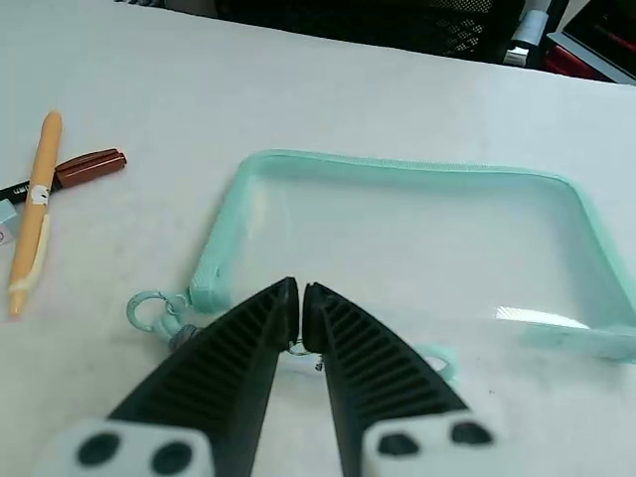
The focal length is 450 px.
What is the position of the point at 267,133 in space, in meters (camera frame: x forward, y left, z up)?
(0.341, 0.034, 0.074)

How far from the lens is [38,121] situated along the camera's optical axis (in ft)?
1.140

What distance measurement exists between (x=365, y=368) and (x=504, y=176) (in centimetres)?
22.9

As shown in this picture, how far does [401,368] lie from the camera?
9.8cm

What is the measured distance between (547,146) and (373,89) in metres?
0.140

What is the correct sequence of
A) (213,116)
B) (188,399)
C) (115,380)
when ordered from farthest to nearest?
(213,116), (115,380), (188,399)

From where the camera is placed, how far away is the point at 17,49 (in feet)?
1.372

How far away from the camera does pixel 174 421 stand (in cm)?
8.4

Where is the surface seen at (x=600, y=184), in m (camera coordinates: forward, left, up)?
(0.304, -0.193, 0.032)

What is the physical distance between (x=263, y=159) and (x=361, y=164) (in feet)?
0.208

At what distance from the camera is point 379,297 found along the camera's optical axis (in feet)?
0.793

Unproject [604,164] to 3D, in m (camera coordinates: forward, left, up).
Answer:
(0.316, -0.204, 0.047)

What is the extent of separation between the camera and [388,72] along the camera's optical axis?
15.41 inches

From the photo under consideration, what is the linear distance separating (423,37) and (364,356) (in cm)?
53.3

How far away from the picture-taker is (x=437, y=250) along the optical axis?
26.3 centimetres

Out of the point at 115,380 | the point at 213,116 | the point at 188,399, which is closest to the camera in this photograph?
the point at 188,399

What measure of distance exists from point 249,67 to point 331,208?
0.605 feet

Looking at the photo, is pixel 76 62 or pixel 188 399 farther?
pixel 76 62

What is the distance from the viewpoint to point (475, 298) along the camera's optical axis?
0.240 m

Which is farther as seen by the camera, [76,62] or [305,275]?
[76,62]

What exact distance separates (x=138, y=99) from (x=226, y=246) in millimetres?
191

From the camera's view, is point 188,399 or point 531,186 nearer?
point 188,399

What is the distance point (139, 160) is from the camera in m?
0.322
